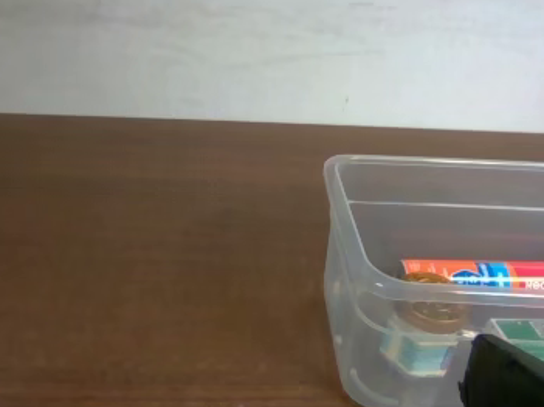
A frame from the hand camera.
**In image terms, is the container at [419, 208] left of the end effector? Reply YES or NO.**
NO.

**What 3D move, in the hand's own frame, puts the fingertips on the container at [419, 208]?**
Right: 13.4 cm, down: 9.5 cm, forward: 23.7 cm.

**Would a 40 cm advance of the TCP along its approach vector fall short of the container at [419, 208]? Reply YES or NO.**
NO.

